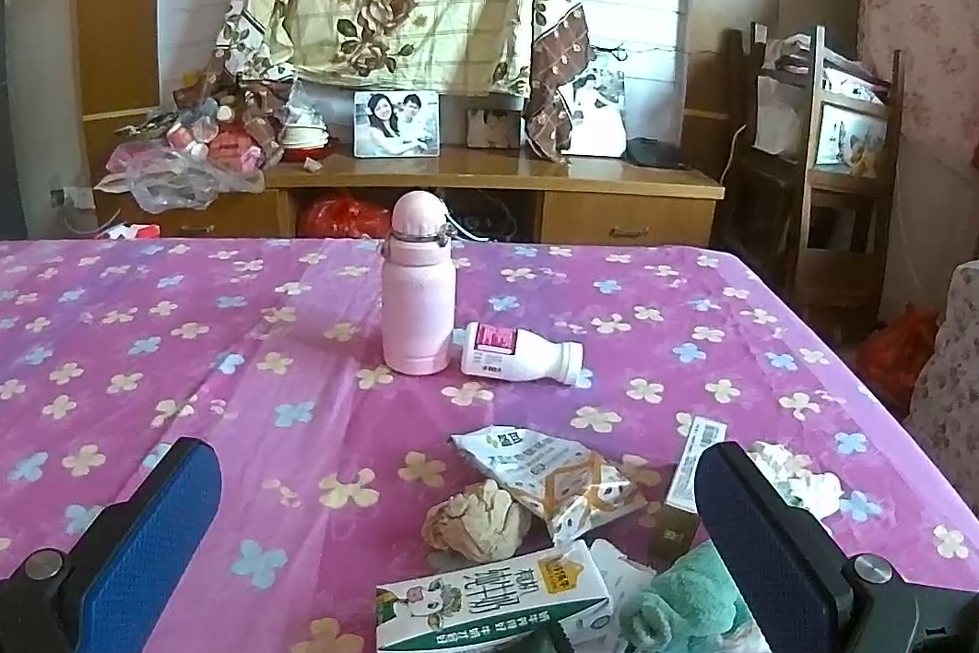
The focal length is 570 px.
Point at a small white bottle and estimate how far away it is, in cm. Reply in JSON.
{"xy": [509, 353], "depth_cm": 50.3}
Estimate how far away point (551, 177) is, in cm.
150.1
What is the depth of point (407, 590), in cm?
27.1
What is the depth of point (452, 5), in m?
1.48
